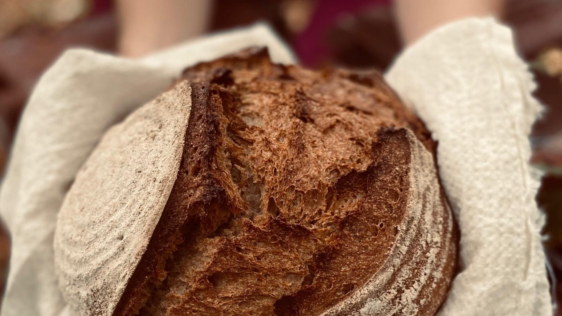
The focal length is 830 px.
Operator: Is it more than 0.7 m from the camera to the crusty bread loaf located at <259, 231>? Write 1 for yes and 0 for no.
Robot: 0
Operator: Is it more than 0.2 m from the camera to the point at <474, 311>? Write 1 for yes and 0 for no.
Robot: 1
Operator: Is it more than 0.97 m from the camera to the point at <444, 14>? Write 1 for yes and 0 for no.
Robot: 0
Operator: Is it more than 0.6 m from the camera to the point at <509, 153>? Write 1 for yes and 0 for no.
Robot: 0
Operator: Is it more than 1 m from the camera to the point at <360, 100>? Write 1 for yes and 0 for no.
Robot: 0
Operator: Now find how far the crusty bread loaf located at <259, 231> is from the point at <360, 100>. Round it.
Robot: Somewhere around 5 in.
